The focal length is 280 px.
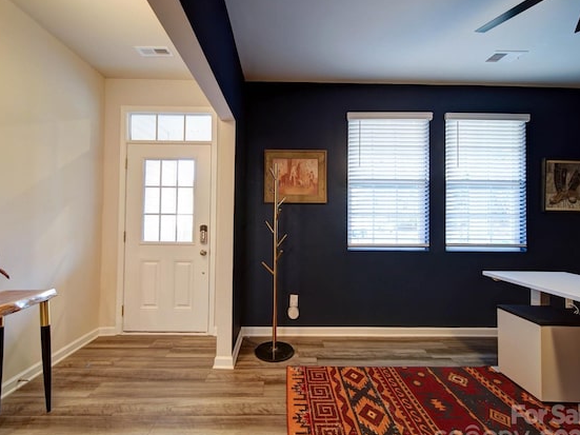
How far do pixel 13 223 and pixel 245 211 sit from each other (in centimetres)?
183

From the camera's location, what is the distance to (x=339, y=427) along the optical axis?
169 centimetres

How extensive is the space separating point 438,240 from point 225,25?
9.24 ft

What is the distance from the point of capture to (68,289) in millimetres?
2540

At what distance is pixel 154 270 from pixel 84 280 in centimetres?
62

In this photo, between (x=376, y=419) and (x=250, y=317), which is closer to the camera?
(x=376, y=419)

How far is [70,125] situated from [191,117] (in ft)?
3.59

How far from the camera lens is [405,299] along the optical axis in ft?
10.1

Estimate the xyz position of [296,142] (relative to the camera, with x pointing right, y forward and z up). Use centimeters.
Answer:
(6, 304, 81)

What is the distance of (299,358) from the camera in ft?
8.31

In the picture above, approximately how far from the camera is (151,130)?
3016 millimetres

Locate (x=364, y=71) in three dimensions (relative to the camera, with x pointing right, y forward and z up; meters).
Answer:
(0.74, 2.81, 1.46)

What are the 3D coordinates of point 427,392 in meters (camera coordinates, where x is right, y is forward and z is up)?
(0.98, 2.05, -1.24)

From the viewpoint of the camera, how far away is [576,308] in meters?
2.88

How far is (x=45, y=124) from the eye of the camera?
7.38ft

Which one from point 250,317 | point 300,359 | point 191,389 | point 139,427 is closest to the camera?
point 139,427

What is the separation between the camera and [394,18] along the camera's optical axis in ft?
6.79

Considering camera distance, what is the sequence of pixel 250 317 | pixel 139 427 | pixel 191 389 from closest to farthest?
pixel 139 427 < pixel 191 389 < pixel 250 317

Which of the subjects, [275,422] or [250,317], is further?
[250,317]

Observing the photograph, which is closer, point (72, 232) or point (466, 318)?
point (72, 232)

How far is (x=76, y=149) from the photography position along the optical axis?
2572 millimetres

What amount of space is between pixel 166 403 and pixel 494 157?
12.4 feet

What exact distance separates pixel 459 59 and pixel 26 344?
4358 millimetres
